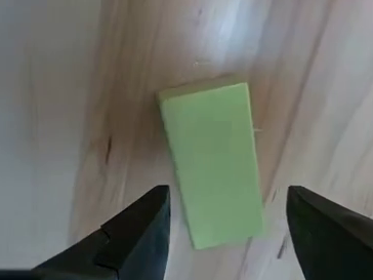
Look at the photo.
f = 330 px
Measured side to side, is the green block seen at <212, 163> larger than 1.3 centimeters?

Yes

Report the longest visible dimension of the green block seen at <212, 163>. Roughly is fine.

Maybe 6 centimeters.

